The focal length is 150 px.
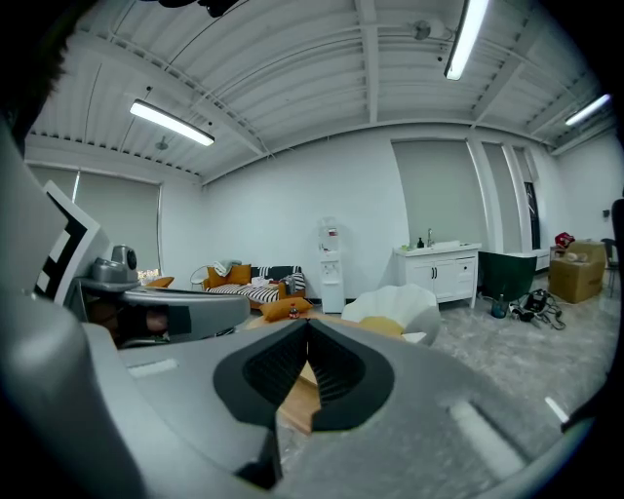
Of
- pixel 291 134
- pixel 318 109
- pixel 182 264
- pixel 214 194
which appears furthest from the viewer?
pixel 214 194

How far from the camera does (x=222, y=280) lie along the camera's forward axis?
2446mm

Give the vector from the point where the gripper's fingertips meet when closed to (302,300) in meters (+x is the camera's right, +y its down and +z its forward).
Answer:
(-0.041, 0.357, 0.985)

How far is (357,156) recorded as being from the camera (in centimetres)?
197.3

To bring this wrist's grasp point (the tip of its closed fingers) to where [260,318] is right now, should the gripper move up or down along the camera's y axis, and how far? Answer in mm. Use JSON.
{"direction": "down", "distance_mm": 477}

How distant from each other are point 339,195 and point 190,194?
10.439ft

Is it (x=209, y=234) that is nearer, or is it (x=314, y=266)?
(x=314, y=266)

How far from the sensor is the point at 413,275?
55.37 inches

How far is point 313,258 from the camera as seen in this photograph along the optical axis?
226.0cm

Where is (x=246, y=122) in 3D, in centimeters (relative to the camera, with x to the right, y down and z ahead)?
(-92.4, -184.4, 169.7)

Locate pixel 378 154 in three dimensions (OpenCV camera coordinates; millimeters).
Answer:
(1042, -1385, 1875)

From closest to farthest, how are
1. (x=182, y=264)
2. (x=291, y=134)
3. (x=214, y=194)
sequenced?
(x=291, y=134) < (x=182, y=264) < (x=214, y=194)

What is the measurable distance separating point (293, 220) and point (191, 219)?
236.8 centimetres

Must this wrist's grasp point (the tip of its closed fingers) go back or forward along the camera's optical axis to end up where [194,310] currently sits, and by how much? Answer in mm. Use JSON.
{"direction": "back", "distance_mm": 25}

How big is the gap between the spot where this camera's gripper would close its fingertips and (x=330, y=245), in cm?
184.1

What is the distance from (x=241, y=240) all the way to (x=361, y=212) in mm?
2194

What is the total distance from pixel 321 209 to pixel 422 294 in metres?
1.699

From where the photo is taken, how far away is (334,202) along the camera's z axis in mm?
2118

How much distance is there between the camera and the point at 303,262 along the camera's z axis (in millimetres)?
2317

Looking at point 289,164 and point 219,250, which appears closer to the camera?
point 289,164

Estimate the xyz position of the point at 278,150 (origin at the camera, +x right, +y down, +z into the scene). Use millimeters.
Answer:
(-524, -1658, 2247)

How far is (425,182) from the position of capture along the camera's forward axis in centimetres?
174.7

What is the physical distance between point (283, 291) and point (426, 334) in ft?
4.769

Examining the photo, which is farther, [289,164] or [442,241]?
[289,164]

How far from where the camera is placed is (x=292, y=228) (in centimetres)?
235.4

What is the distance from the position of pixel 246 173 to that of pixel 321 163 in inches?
59.67

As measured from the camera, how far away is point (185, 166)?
2.303m
